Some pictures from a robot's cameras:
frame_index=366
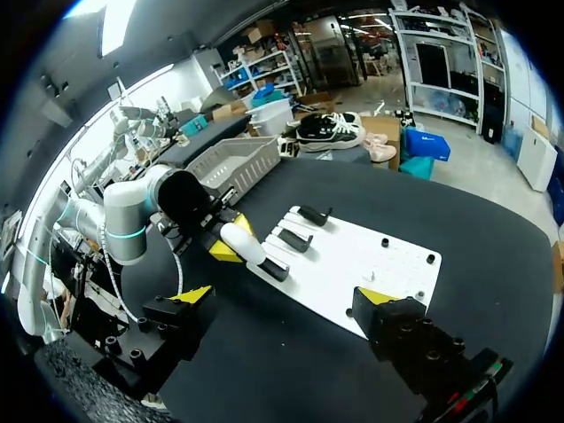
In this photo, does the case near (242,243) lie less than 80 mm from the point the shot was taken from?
No.
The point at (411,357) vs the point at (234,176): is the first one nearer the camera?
Yes.
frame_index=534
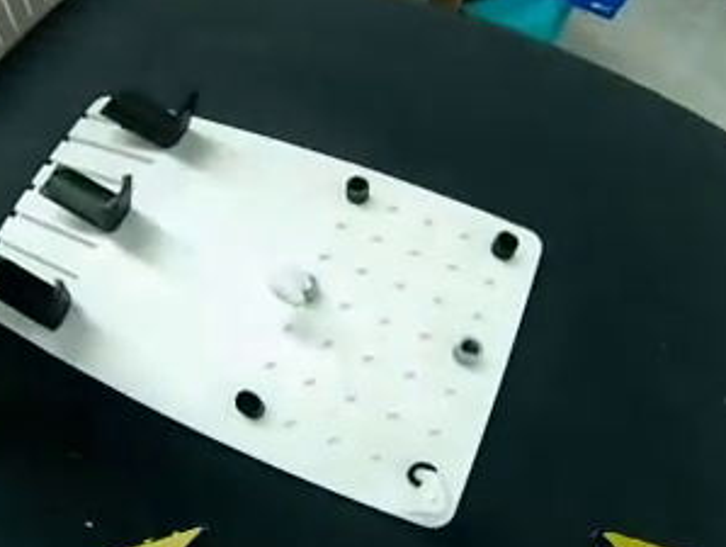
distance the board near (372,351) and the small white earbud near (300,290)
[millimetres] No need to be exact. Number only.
44
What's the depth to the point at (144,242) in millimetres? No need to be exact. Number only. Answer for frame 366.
329
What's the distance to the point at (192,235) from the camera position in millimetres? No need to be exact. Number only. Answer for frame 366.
242
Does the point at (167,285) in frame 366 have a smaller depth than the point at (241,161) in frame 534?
No.
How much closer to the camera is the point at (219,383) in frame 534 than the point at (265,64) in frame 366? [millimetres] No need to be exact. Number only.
2781
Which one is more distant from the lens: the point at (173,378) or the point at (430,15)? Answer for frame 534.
point at (430,15)
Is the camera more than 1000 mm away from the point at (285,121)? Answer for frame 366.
Yes.
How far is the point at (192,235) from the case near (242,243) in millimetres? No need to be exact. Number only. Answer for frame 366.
106
